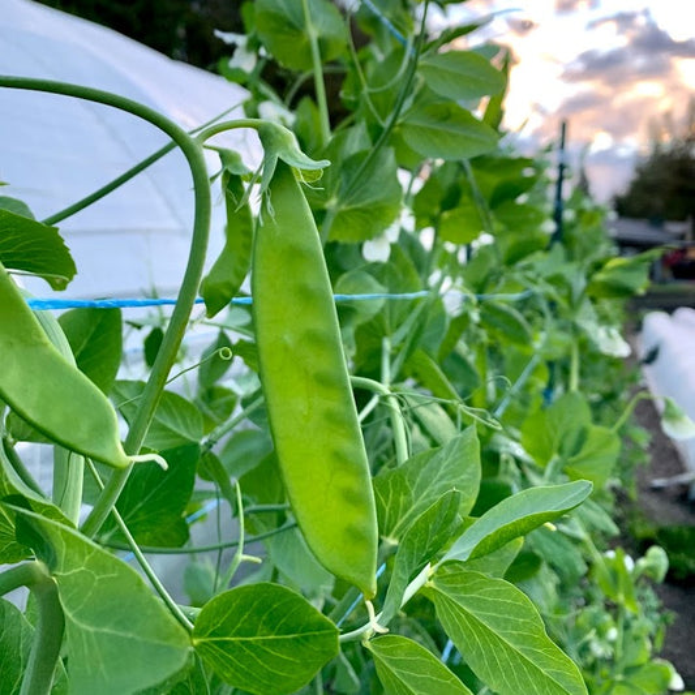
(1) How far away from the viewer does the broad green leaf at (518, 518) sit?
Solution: 0.266 m.
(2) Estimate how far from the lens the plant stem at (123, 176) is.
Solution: 0.302 m.
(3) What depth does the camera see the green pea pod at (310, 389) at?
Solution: 0.247 m.
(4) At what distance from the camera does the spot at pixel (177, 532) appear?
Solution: 0.355 m.
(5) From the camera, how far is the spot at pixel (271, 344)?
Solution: 0.244 m.
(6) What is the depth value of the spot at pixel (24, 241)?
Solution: 0.287 m.
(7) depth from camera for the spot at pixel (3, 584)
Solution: 0.229 m.
